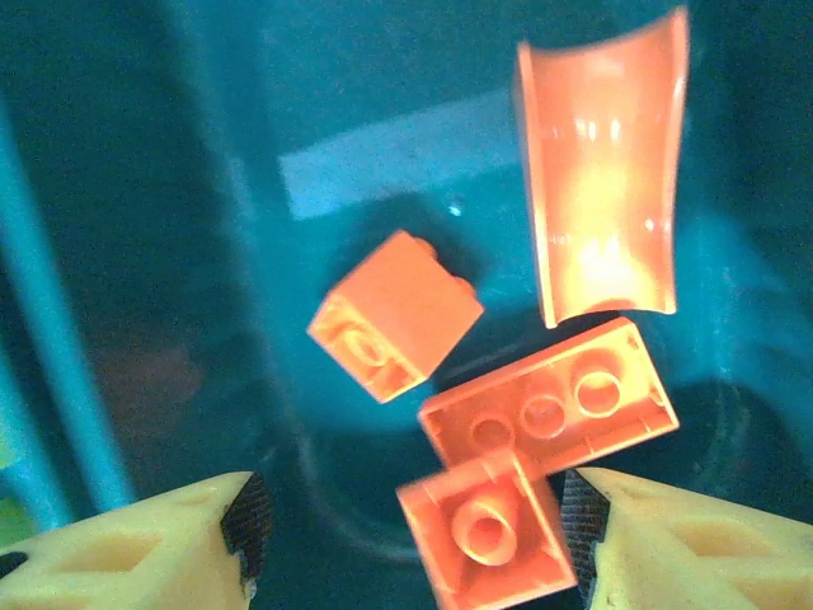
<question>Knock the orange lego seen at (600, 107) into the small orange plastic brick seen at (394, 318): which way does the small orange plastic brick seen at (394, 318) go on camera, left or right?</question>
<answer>left</answer>
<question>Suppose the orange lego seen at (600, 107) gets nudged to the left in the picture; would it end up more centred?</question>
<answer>yes</answer>
